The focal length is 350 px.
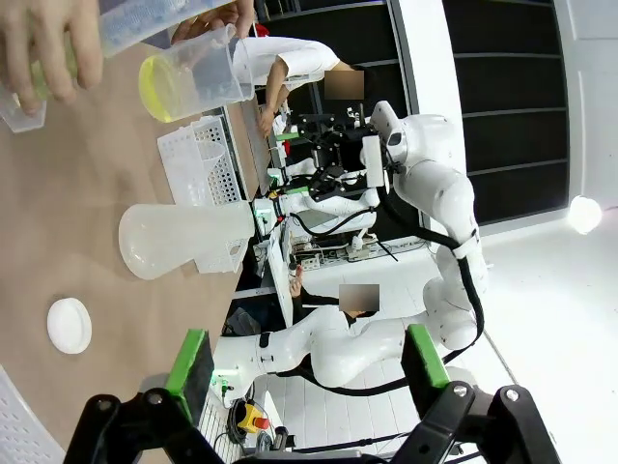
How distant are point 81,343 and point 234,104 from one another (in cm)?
173.3

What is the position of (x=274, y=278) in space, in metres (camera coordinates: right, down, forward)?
(-0.186, 0.238, 2.028)

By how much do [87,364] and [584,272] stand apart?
4.98 metres

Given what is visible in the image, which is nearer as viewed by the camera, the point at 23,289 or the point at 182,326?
the point at 23,289

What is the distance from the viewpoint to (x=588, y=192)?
4119 mm

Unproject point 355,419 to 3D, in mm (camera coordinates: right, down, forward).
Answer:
(428, 1571, 2746)

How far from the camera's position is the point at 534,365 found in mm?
2667

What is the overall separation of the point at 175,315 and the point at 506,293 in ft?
13.39

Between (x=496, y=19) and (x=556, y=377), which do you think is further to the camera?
(x=496, y=19)

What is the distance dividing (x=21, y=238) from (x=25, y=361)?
0.344 feet

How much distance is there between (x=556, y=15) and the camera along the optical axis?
3.29 meters

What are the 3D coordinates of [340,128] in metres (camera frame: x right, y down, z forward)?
(0.056, -0.182, 0.558)

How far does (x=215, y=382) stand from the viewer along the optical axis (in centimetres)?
85.0

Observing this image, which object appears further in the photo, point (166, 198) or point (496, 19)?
point (496, 19)

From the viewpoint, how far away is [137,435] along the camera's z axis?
8.6cm

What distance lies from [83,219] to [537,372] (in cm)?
353.0

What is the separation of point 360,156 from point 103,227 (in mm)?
365

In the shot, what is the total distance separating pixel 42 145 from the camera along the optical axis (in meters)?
0.27

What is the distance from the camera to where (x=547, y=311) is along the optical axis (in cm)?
318.0

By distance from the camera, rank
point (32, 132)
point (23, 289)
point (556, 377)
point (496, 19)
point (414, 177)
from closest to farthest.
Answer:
point (23, 289)
point (32, 132)
point (414, 177)
point (556, 377)
point (496, 19)

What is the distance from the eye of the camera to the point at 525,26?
340.6 cm

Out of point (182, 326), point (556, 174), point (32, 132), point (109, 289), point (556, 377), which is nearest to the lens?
point (32, 132)

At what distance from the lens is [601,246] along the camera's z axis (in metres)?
3.77
